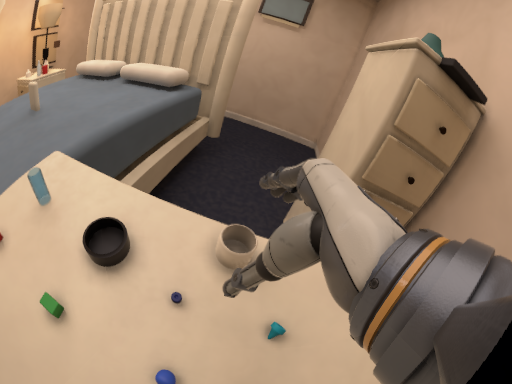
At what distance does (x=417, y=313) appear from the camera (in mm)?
34

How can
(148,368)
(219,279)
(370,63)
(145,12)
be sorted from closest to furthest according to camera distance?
(148,368) → (219,279) → (370,63) → (145,12)

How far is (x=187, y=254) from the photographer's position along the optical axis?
31.9 centimetres

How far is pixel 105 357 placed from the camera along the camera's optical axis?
0.143 m

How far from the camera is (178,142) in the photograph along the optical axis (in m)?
1.339

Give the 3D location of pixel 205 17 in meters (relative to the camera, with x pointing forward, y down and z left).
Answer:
(1.254, -1.549, 0.448)

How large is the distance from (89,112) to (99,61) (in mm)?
1209

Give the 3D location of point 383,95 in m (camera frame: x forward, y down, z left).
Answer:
(0.582, -0.362, -0.478)

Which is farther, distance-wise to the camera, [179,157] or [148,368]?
[179,157]

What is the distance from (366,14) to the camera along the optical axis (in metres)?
1.732

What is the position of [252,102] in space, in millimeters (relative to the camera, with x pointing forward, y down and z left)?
(2907, -1398, 55)

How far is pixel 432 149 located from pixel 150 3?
2482 millimetres

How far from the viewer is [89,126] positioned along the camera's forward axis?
0.667m

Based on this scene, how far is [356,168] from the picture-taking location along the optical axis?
27.11 inches

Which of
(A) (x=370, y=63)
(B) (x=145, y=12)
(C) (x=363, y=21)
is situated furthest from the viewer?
(C) (x=363, y=21)

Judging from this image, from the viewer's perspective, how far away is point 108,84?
46.47 inches

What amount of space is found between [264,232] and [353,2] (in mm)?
3276

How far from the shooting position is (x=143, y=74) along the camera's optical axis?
48.04 inches

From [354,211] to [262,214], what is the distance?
4.939ft

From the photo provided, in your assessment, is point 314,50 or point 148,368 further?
point 314,50

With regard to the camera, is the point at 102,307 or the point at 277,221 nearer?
the point at 102,307

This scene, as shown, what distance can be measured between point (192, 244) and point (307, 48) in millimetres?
3007

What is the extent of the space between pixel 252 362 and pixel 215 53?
1.936 m
